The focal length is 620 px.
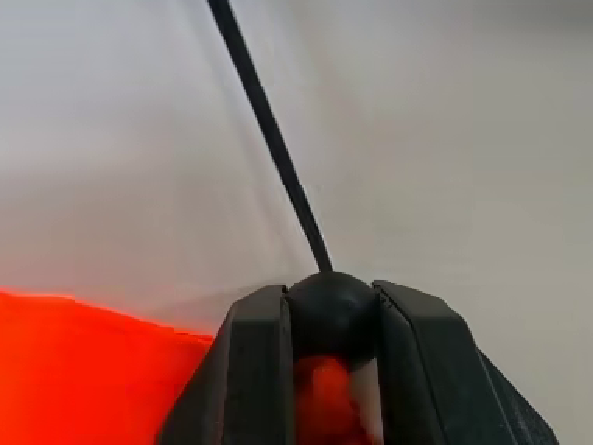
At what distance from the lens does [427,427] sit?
6.5cm

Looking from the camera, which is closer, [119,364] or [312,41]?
[119,364]

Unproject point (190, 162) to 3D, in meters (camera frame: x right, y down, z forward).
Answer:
(-0.021, -0.012, 0.121)

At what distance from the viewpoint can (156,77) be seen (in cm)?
12.8

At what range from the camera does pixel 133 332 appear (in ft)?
0.345

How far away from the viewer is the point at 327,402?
0.089 meters

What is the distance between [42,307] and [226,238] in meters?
0.034

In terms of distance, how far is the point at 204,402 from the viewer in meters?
0.068

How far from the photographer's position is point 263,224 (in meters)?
0.117

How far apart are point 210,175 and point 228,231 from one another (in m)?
0.012

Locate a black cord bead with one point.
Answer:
(333, 307)

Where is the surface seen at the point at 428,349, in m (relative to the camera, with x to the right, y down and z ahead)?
(0.016, 0.015, 0.073)

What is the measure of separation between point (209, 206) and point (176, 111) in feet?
0.073

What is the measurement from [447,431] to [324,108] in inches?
3.08

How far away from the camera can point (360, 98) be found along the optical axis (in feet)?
0.419

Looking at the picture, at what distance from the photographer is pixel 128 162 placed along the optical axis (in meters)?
0.120
